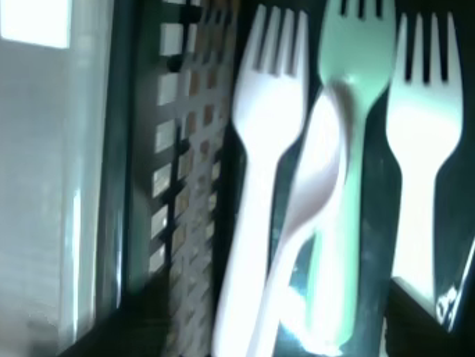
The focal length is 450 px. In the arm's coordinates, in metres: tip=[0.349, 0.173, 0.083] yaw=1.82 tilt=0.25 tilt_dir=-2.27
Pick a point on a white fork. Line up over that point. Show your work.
White fork: at (272, 77)
Where the gripper would land: (304, 191)
Error right in the picture ≈ -0.013 m
Error up in the picture ≈ 0.042 m
Picture right, in the arm's axes = (cos(yaw), sin(yaw)) = (cos(1.82), sin(1.82)) = (-0.247, 0.969)
Picture up, in the arm's axes = (-sin(yaw), cos(yaw)) = (-0.969, -0.247)
Move = error right · picture right + error up · picture up = -0.013 · (-0.247, 0.969) + 0.042 · (-0.969, -0.247) = (-0.037, -0.023) m
Goal = tip + move = (0.349, 0.173) + (-0.037, -0.023) = (0.312, 0.150) m
Distance to move = √((-0.037)² + (-0.023)²) = 0.044 m
Lined up before moving (within 0.02 m)? 0.044 ≥ 0.02, so no
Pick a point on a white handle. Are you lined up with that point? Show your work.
White handle: at (247, 257)
Where the gripper would land: (304, 191)
Error right in the picture ≈ -0.022 m
Error up in the picture ≈ -0.030 m
Picture right, in the arm's axes = (cos(yaw), sin(yaw)) = (cos(1.82), sin(1.82)) = (-0.247, 0.969)
Picture up, in the arm's axes = (-sin(yaw), cos(yaw)) = (-0.969, -0.247)
Move = error right · picture right + error up · picture up = -0.022 · (-0.247, 0.969) + (-0.030) · (-0.969, -0.247) = (0.035, -0.014) m
Goal = tip + move = (0.349, 0.173) + (0.035, -0.014) = (0.384, 0.159) m
Distance to move = √(0.035² + (-0.014)²) = 0.038 m
Lined up (within 0.02 m)? 0.038 ≥ 0.02, so no
